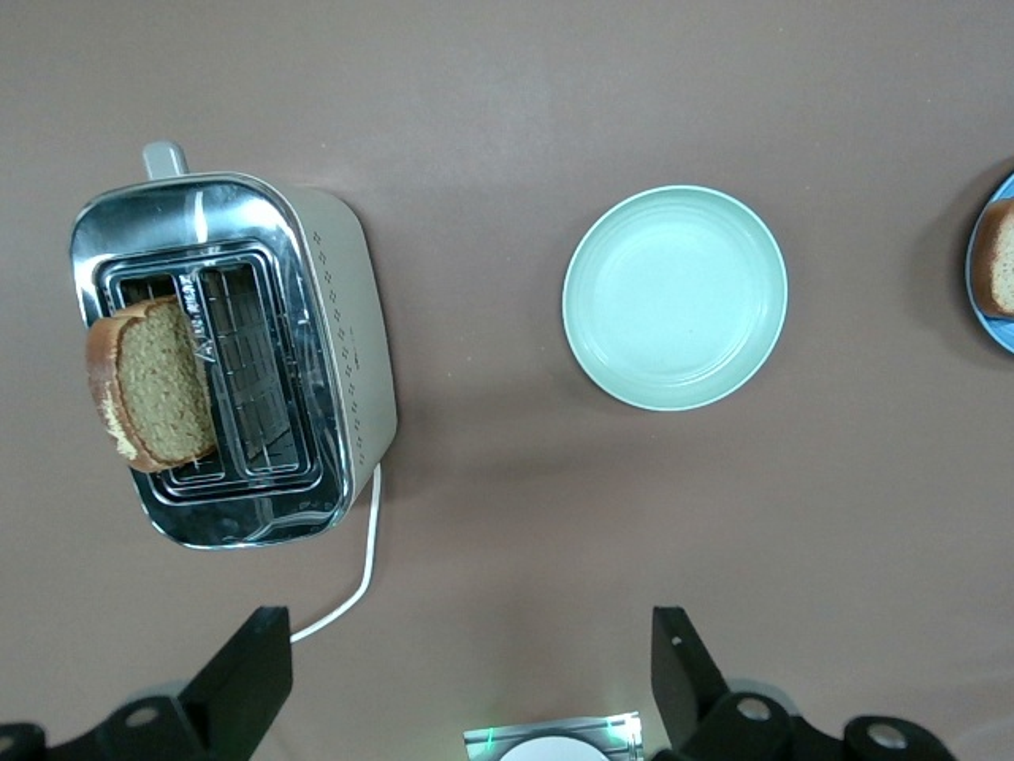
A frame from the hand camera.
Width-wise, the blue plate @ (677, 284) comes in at 0.198 metres.
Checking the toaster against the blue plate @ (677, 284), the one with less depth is the toaster.
